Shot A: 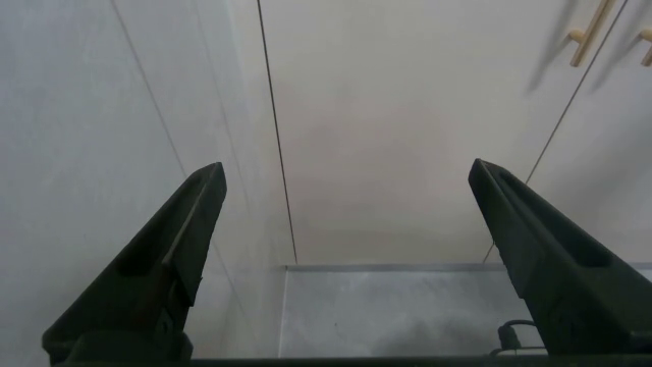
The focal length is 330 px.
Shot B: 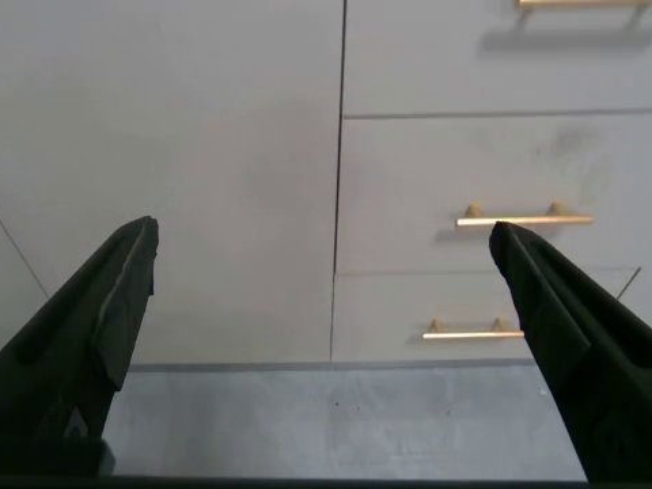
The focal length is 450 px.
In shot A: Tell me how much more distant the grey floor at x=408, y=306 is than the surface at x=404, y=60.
About 37.2 centimeters
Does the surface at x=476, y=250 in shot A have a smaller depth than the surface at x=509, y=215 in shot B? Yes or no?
No
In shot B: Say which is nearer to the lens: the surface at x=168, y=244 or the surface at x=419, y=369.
The surface at x=168, y=244
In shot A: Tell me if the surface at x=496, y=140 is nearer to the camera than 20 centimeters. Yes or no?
No
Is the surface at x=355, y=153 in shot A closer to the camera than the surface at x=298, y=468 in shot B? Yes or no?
Yes
